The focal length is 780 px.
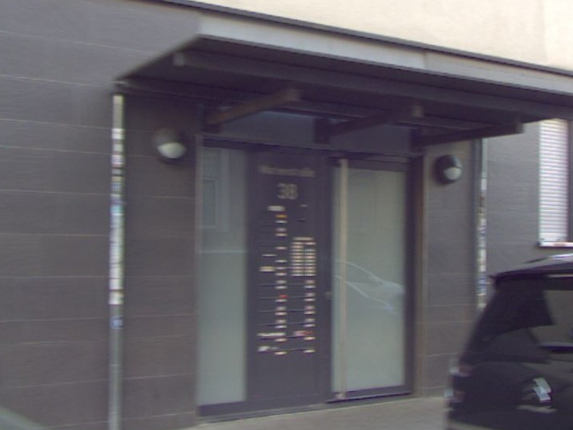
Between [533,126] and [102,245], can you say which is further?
[533,126]

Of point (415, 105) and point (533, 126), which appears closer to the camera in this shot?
point (415, 105)

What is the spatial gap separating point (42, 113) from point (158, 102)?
35.6 inches

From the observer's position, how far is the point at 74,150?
5.72 meters

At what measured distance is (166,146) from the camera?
605 cm

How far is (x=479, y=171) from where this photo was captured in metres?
7.84

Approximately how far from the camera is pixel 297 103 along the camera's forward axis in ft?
21.5

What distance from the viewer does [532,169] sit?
8322 mm

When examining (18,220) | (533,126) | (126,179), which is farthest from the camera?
(533,126)

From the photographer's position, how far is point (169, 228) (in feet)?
20.0

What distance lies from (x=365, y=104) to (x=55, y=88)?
2.67 m

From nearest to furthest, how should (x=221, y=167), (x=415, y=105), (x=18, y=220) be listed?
(x=18, y=220)
(x=221, y=167)
(x=415, y=105)

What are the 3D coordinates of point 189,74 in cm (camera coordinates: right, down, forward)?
(-74, -102, 595)

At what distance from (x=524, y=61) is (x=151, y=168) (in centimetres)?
435

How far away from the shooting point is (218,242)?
6541 mm

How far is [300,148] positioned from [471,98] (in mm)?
1565

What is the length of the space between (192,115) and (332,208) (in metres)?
1.65

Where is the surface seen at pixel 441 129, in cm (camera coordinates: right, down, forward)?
(138, -74, 708)

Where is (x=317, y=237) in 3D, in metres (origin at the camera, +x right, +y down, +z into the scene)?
(0.27, 0.20, 7.02)

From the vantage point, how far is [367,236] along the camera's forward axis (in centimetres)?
733

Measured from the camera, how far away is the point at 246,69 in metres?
5.14

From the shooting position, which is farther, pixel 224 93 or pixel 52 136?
pixel 224 93

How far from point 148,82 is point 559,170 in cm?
497
